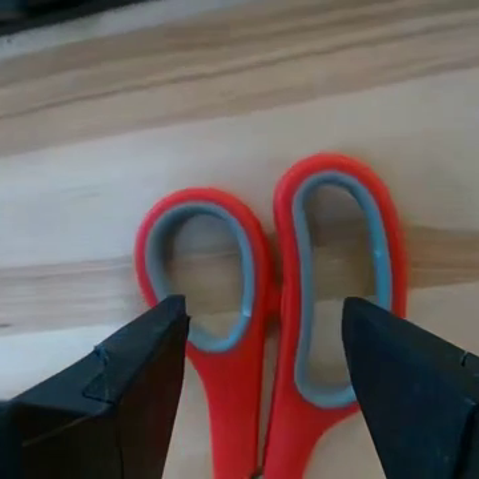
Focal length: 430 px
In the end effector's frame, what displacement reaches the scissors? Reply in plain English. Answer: The scissors is 0.5 inches right, 1.1 inches down and 0.1 inches forward.
